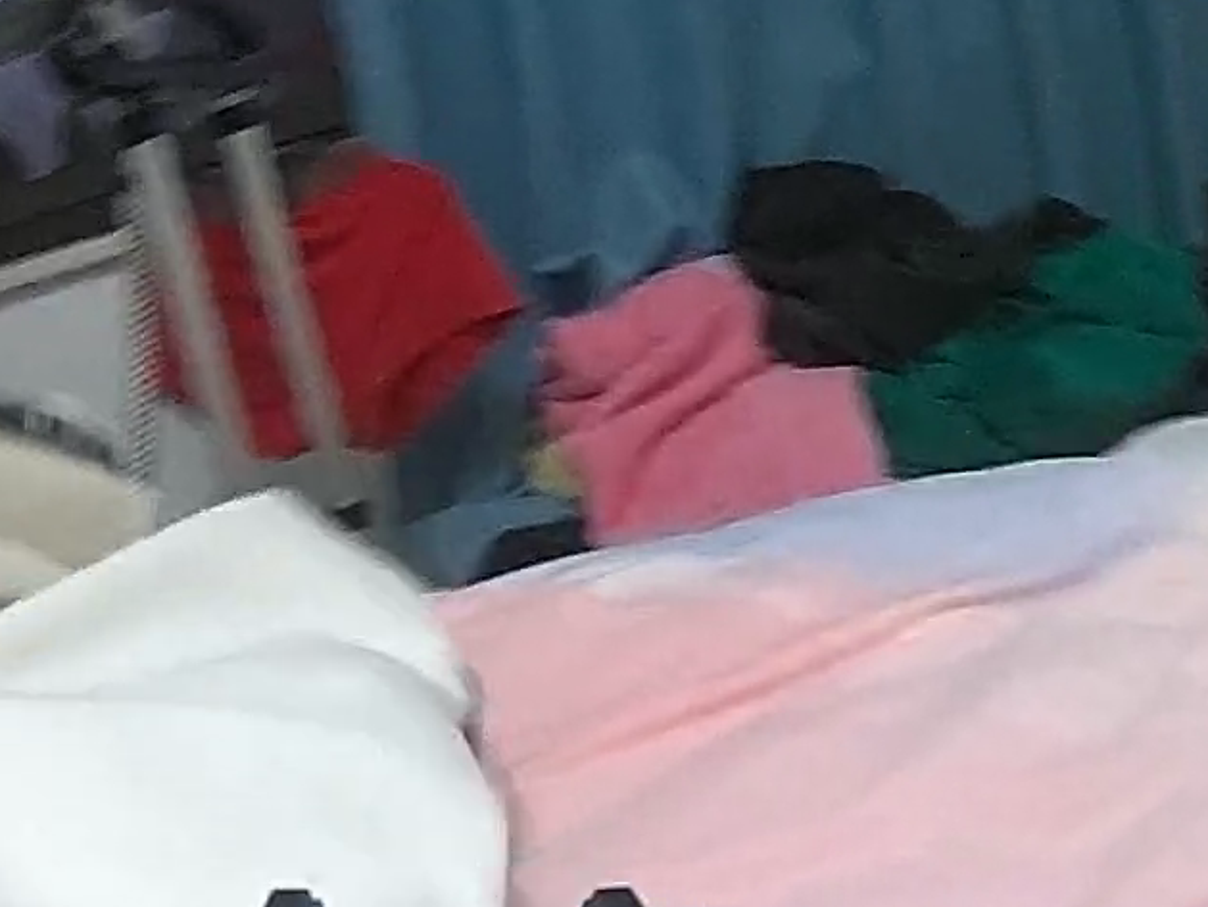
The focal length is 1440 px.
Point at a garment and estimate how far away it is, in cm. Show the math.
Location: (682, 427)
Endpoints: (550, 432), (799, 369)
Apparent size = √((799 - 550)² + (432 - 369)²) = 257 px
Physical size ≈ 26.5 cm
Distance = focal length × physical size / apparent size = 1440 × 26.5 / 257 = 148.5 cm
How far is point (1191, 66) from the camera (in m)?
1.491
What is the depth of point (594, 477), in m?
1.385
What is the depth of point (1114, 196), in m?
1.564
